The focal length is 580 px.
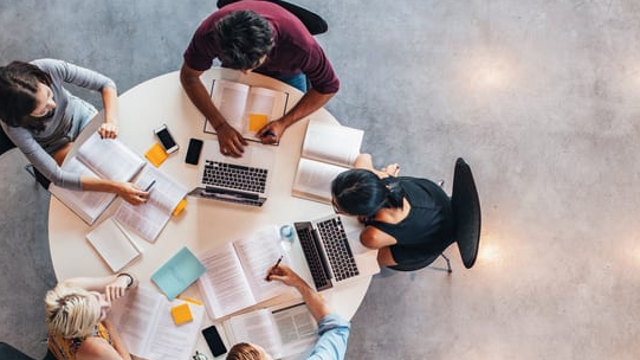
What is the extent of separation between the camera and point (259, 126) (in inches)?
98.1

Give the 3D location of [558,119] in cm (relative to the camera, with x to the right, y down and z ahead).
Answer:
(140, -36, 336)

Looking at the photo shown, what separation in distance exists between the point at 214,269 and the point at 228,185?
1.17 ft

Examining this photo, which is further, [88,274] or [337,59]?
[337,59]

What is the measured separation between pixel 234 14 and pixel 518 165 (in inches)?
78.7

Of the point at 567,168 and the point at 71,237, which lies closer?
the point at 71,237

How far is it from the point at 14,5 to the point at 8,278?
1555 millimetres

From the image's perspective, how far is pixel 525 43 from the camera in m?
3.40

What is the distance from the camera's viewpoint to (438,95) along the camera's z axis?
339cm

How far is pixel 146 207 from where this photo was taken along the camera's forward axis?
2.47 meters

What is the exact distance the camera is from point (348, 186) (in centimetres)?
215

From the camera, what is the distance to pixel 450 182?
3339 mm

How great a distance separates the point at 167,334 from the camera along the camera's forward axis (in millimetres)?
2383

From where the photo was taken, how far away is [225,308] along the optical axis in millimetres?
2398

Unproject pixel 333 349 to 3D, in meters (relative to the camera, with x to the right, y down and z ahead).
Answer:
(0.05, 0.68, 2.31)

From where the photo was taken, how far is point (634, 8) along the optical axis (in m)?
3.41

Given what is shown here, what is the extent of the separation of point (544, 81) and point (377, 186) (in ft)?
5.80

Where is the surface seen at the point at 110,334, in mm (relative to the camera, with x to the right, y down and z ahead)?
(-840, 621, 2364)

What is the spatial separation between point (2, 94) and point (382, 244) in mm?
1567

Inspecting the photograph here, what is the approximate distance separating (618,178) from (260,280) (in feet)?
7.31

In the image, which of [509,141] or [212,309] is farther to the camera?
[509,141]
